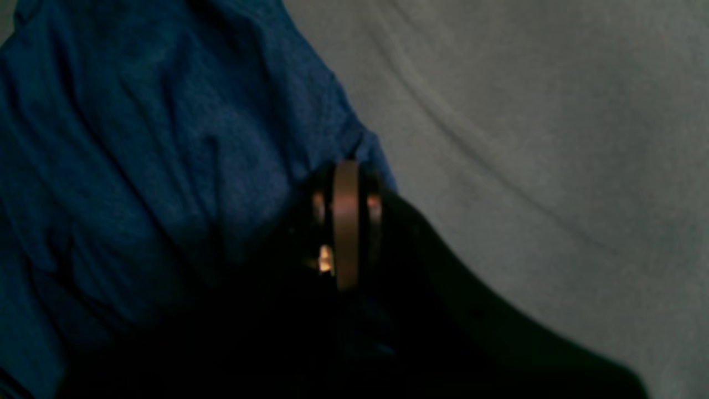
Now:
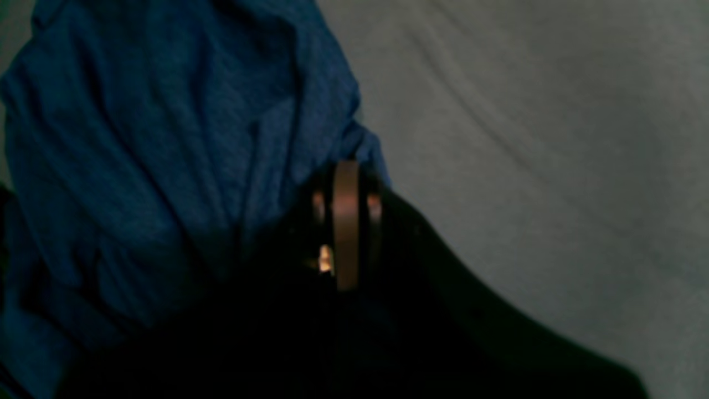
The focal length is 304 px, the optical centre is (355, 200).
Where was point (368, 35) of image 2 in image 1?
[324, 31]
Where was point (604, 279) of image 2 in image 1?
[531, 253]
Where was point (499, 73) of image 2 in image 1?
[440, 67]
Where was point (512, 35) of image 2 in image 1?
[452, 32]
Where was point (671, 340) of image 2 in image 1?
[587, 306]
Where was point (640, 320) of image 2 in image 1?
[561, 289]
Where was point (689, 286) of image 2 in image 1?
[602, 258]
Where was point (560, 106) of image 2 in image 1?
[493, 97]
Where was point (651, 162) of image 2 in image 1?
[570, 147]
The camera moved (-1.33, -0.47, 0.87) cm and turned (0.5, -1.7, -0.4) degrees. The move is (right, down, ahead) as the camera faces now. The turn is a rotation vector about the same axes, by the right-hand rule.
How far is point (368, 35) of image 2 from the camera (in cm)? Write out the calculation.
In image 1: (324, 31)
Lens distortion: small
Corrected for the turn = (324, 31) rotated by (-0.5, 1.7, 0.4) degrees = (334, 35)
Shift in x = 334 - 368 = -34 px
Pixels from centre = 334 - 355 = -21 px
Depth = (focal length * move right - pixels from centre * move ahead) / shift = (304 * (-1.33) - (-21) * 0.87) / (-34) = (-404.32 - (-18.27)) / (-34) = -386.05 / (-34) = 11.4 cm
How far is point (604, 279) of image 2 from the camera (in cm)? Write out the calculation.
In image 1: (531, 253)
Lens distortion: small
Corrected for the turn = (531, 253) rotated by (-0.5, 1.7, 0.4) degrees = (543, 258)
Shift in x = 543 - 604 = -61 px
Pixels from centre = 543 - 355 = 188 px
Depth = (focal length * move right - pixels from centre * move ahead) / shift = (304 * (-1.33) - 188 * 0.87) / (-61) = (-404.32 - 163.56) / (-61) = -567.88 / (-61) = 9.3 cm
